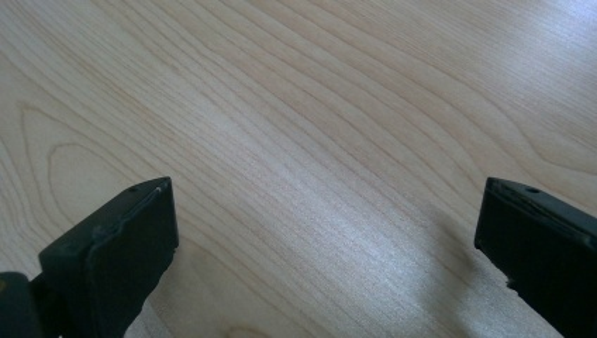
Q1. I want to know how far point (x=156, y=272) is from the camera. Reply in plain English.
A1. The camera is separated from point (x=156, y=272) by 75 mm.

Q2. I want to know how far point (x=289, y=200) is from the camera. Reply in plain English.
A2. The camera is separated from point (x=289, y=200) by 112 mm.

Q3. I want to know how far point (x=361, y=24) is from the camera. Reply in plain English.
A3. The camera is separated from point (x=361, y=24) by 150 mm.

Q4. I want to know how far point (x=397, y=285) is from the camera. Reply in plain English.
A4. The camera is separated from point (x=397, y=285) by 99 mm.

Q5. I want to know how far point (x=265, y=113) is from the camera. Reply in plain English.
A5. The camera is separated from point (x=265, y=113) by 128 mm.

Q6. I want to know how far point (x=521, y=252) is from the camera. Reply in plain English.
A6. The camera is separated from point (x=521, y=252) by 72 mm.

